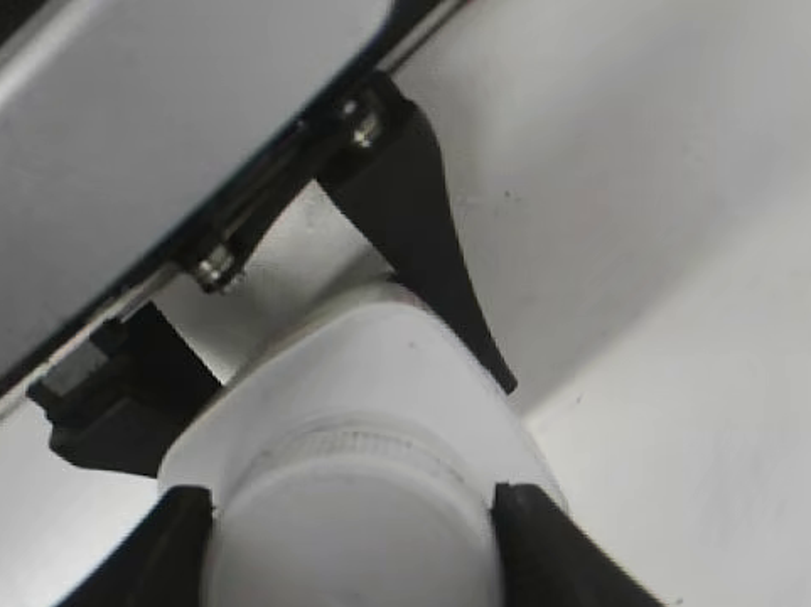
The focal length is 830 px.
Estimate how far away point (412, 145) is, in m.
0.146
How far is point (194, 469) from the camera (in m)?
0.122
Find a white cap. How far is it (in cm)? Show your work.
Location: (353, 574)
Edge pixels: (203, 581), (499, 581)
Apparent size = 499 − 203 = 296 px
True size ≈ 3.4 cm
Depth = focal length × true size ÷ apparent size = 830 × 3.4 ÷ 296 = 9.5 cm
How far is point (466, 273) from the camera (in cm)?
16.6
